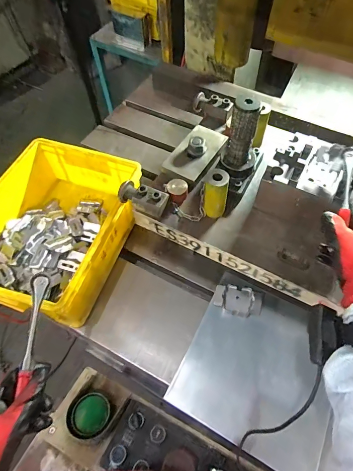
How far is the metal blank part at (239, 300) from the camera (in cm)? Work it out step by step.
Endpoints: (212, 297), (261, 305)
Real size ≈ 9.9 cm
Apparent size = √((261 - 212)² + (305 - 297)²) = 50 px
Focal length ≈ 310 px
Depth = focal length · real size / apparent size = 310 · 9.9 / 50 = 61.4 cm
